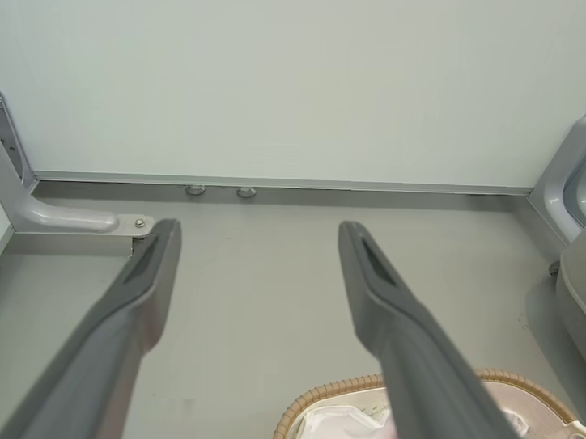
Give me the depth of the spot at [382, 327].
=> about 90 millimetres
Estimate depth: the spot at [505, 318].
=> about 692 millimetres
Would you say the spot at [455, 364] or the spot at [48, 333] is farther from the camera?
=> the spot at [48, 333]
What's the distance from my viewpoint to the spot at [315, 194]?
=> about 890 millimetres
